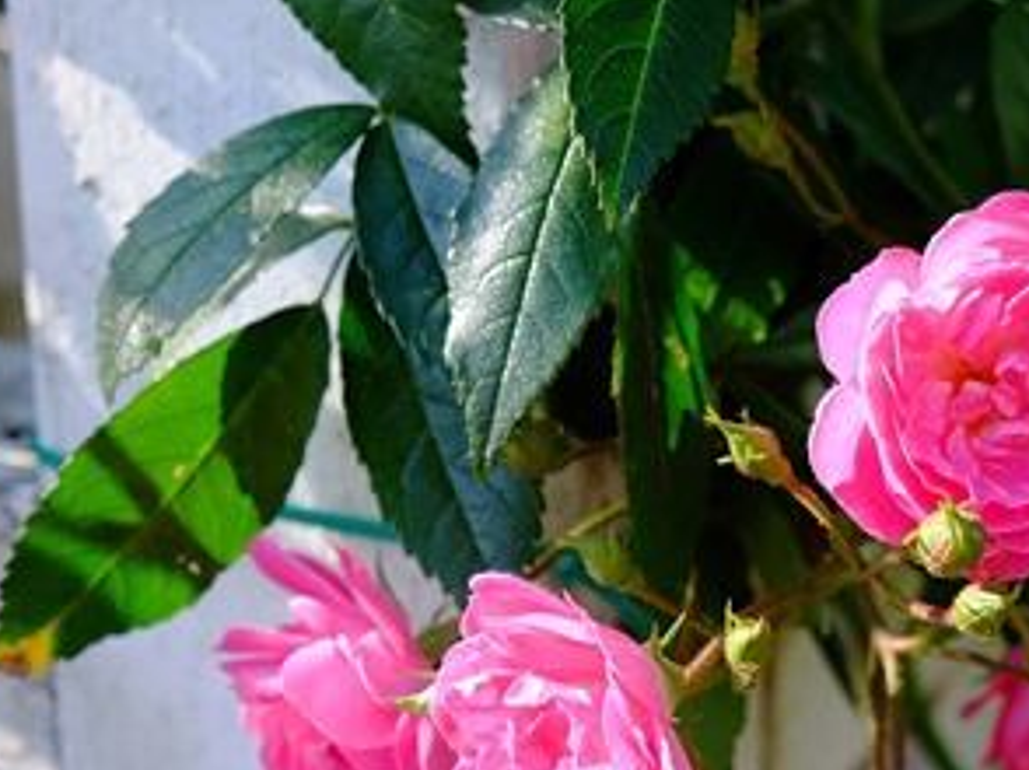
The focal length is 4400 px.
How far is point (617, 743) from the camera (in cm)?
54.6
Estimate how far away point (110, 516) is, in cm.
59.8
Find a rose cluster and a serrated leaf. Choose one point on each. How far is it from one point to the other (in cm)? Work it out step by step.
Rose cluster: pixel (988, 495), depth ~ 53.7 cm
Serrated leaf: pixel (418, 372), depth ~ 58.7 cm
Gap across the image ~ 7.8 cm
Depth gap = 58.7 - 53.7 = 5.0 cm
Straight-line distance = sqrt(gap across the image**2 + depth gap**2) = sqrt(7.8**2 + 5.0**2) = 9.3 cm
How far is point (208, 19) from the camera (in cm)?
62.8
